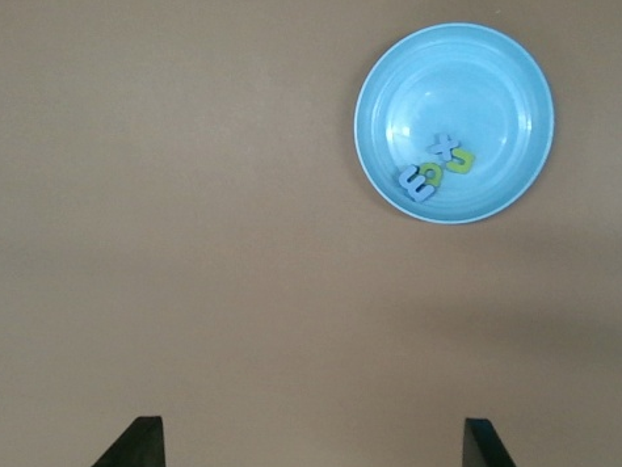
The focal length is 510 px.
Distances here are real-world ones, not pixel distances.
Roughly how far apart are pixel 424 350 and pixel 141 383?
348mm

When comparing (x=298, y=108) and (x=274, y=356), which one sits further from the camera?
(x=274, y=356)

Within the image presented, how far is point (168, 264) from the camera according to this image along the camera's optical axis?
1.991ft

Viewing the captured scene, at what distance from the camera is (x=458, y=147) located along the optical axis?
1.749 ft

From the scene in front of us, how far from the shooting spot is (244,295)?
23.45 inches

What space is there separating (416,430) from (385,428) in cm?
3.7

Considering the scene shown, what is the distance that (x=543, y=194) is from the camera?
0.527 m

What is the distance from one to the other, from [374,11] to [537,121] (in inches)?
8.00

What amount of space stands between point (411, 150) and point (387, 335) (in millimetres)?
208

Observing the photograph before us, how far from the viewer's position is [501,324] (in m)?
0.550

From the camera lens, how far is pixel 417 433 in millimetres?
581

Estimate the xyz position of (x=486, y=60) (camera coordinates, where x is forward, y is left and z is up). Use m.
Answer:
(0.516, -0.180, 0.177)

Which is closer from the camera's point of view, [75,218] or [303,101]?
[303,101]

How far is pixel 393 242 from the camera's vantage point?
560 mm

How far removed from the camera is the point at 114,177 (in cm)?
60.5

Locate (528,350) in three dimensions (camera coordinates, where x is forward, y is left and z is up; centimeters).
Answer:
(54.8, -24.3, -13.1)

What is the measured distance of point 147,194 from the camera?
601 millimetres

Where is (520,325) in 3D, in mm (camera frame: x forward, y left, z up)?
(546, -233, -103)

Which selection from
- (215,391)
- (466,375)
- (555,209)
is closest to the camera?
(555,209)

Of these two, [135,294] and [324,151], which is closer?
[324,151]

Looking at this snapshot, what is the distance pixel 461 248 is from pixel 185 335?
0.338 meters

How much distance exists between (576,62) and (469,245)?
0.711ft

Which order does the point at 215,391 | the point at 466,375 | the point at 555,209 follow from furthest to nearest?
the point at 215,391 → the point at 466,375 → the point at 555,209
